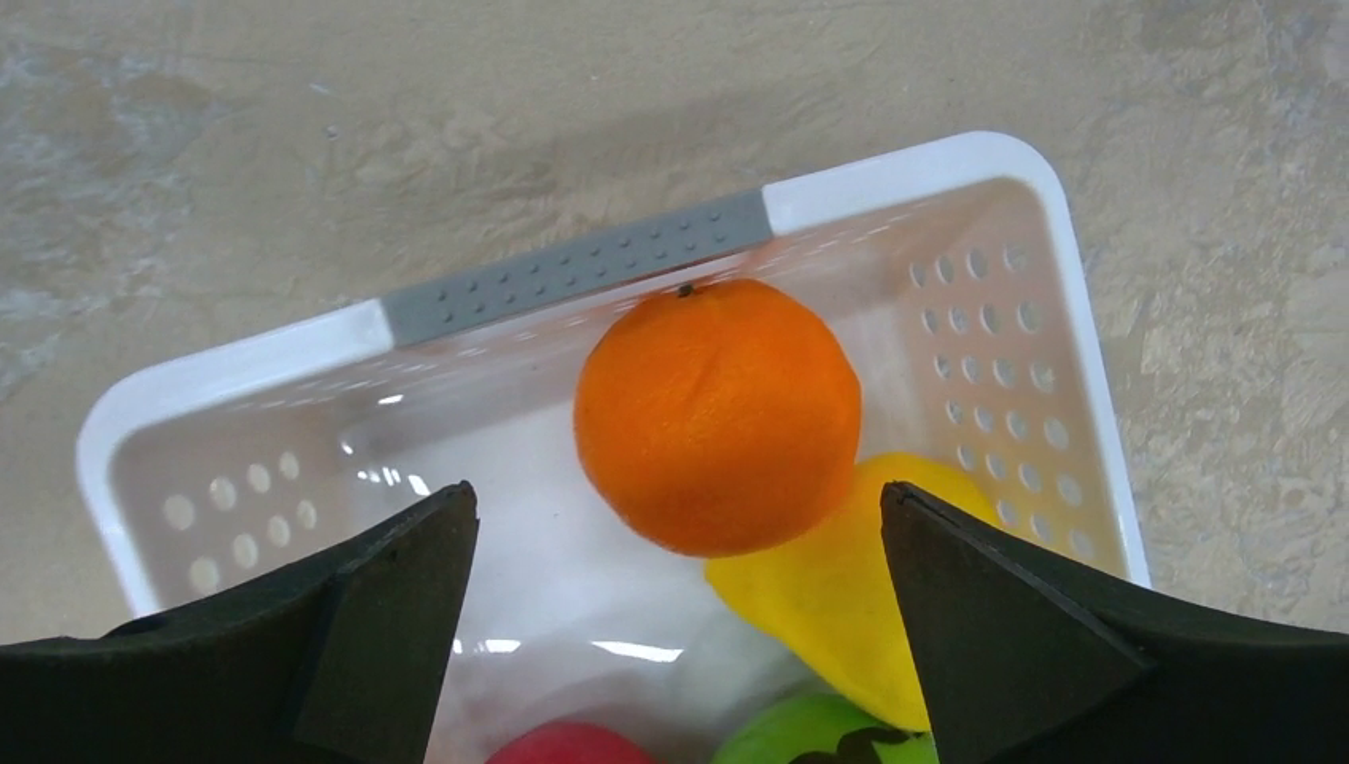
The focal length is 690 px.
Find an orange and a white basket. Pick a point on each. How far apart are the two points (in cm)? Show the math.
Orange: pixel (718, 390), depth ≈ 15.6 cm
White basket: pixel (269, 441), depth ≈ 18.4 cm
Gap across the image ≈ 12.0 cm
Depth gap = 18.4 − 15.6 = 2.8 cm
Straight-line distance = √(gap across the image² + depth gap²) = √(12.0² + 2.8²) = 12.3 cm
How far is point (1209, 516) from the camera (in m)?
0.257
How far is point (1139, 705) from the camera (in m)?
0.067
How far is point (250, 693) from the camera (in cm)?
7.3
